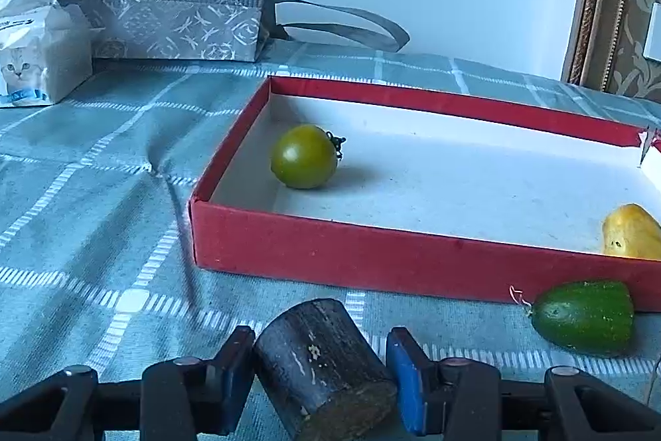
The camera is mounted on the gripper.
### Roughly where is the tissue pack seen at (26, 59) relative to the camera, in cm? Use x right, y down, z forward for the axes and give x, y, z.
(-24.1, -13.1, 34.0)

